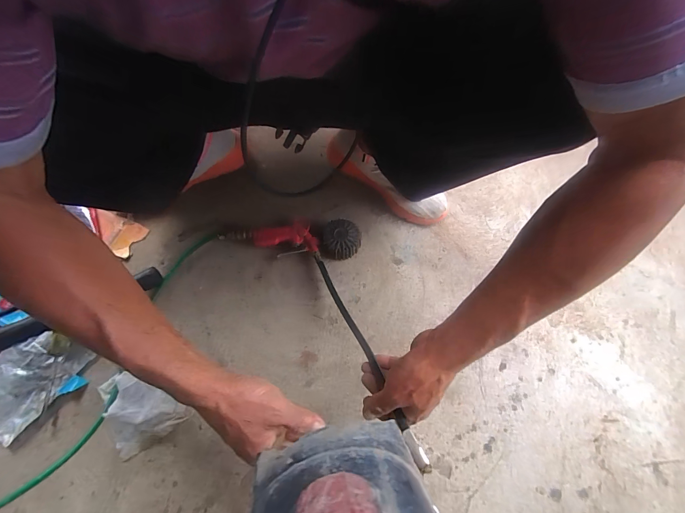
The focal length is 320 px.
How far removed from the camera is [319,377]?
19.69 inches

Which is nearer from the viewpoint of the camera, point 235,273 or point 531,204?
point 235,273

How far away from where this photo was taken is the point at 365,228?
0.616 metres

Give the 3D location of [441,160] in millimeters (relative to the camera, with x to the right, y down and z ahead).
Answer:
(160, -155, 515)

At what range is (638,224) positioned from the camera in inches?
9.16

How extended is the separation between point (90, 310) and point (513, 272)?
0.378 m

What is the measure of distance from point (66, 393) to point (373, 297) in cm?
49.0

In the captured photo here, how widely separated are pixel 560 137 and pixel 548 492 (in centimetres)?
48.0

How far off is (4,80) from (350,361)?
47.8cm

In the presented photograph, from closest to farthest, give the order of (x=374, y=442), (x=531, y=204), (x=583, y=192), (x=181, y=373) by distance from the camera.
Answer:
1. (x=374, y=442)
2. (x=583, y=192)
3. (x=181, y=373)
4. (x=531, y=204)

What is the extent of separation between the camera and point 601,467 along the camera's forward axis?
0.464m

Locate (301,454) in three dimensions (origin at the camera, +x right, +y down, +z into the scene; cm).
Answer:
(-2.5, 12.1, 19.4)

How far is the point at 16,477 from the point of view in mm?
435

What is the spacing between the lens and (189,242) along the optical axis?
593 millimetres

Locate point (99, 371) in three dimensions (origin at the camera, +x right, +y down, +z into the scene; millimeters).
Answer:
(-375, 178, 493)

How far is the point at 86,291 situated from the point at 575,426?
0.651 m

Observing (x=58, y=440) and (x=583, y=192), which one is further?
(x=58, y=440)

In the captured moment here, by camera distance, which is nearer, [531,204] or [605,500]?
[605,500]

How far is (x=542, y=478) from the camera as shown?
0.455m

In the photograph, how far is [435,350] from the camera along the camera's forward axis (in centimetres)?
32.8

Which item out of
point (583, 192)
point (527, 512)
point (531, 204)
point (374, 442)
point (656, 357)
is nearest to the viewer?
point (374, 442)

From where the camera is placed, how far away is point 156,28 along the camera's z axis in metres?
0.240

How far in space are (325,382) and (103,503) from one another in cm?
33.4
